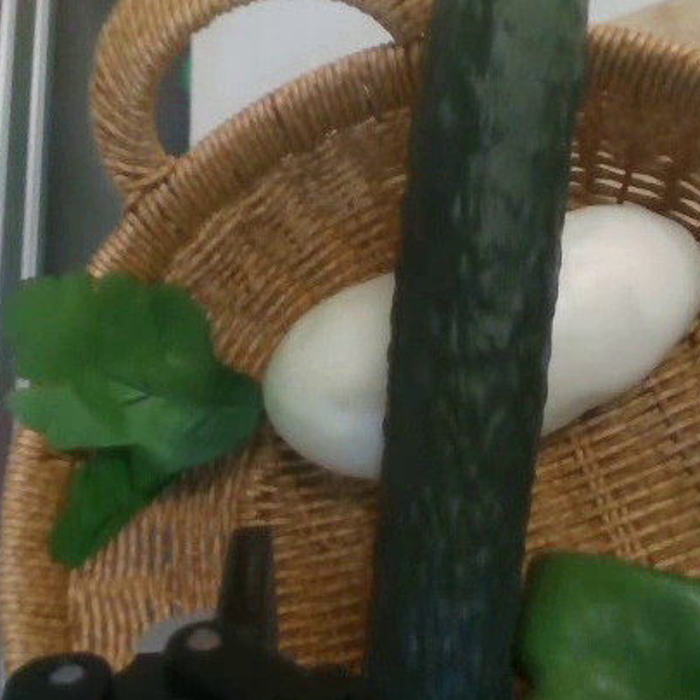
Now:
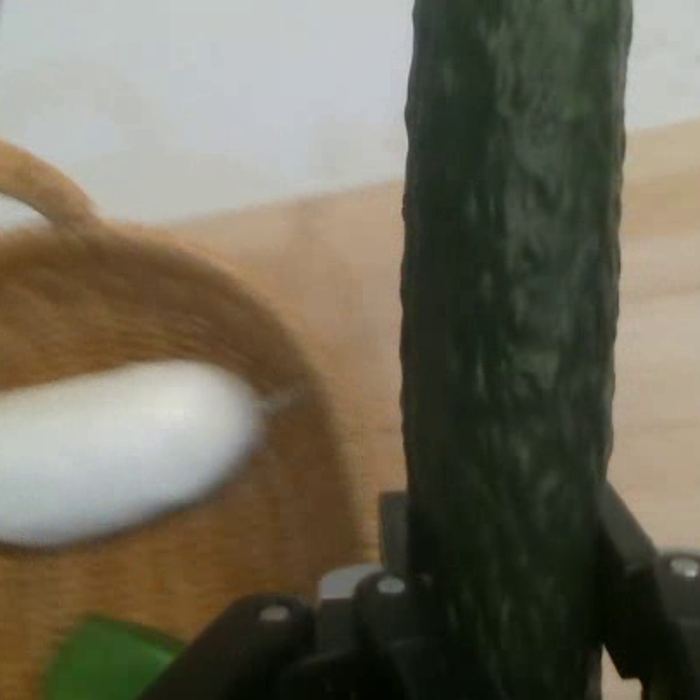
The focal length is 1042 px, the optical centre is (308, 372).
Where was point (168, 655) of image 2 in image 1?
[689, 587]
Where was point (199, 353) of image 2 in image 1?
[591, 203]
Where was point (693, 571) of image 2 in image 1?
out of view
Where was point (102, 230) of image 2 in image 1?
hidden
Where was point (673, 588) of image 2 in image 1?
on the gripper
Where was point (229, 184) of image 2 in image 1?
hidden
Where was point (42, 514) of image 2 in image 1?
hidden
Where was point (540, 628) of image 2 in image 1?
out of view
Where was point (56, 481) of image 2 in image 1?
hidden
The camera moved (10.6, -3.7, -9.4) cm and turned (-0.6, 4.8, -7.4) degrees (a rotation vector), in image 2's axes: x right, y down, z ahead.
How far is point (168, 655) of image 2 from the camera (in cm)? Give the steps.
Same point in image 1: (689, 587)
Lens distortion: small
With the camera's turn undone = (689, 587) rotated by (0.6, -4.8, 7.4) degrees = (563, 611)
Disparity in x = 563 − 168 = 395 px
Pixels from centre = 563 − 308 = 255 px
Depth = (focal length × move right − pixels from centre × move ahead) ÷ disparity = (1042 × 10.6 − 255 × (-9.4)) ÷ 395 = (11045.2 − (-2397)) ÷ 395 = 13442.2 ÷ 395 = 34.0 cm
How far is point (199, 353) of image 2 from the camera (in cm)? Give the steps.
Same point in image 1: (591, 203)
Lens distortion: small
With the camera's turn undone = (591, 203) rotated by (0.6, -4.8, 7.4) degrees = (519, 227)
Disparity in x = 519 − 199 = 320 px
Pixels from centre = 519 − 308 = 211 px
Depth = (focal length × move right − pixels from centre × move ahead) ÷ disparity = (1042 × 10.6 − 211 × (-9.4)) ÷ 320 = (11045.2 − (-1983.4)) ÷ 320 = 13028.6 ÷ 320 = 40.7 cm
